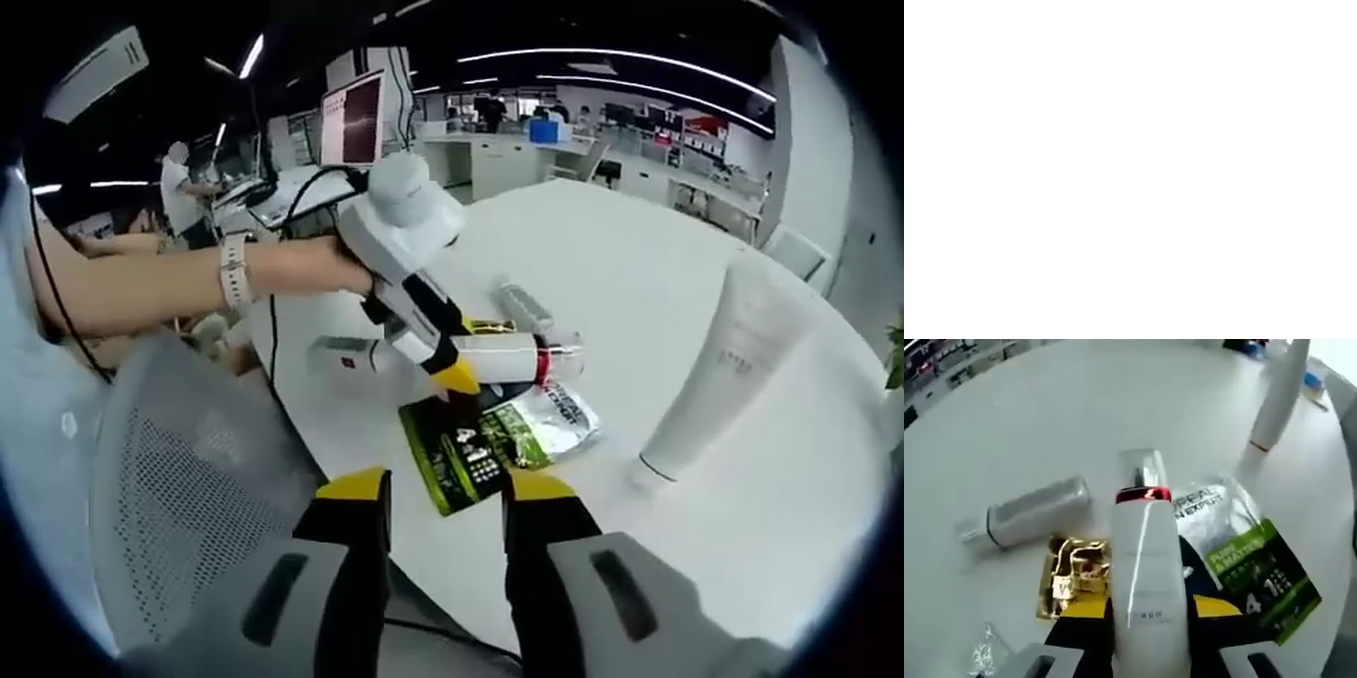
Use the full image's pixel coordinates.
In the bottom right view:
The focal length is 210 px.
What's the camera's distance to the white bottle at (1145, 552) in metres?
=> 0.107 m.
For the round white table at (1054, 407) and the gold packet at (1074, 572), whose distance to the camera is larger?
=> The round white table.
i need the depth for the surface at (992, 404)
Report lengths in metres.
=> 0.306 m.
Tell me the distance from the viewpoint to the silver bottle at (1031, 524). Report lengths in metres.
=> 0.136 m.
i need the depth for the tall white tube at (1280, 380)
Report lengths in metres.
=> 0.110 m.
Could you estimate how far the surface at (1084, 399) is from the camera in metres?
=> 0.277 m.
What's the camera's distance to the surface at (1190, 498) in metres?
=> 0.168 m.
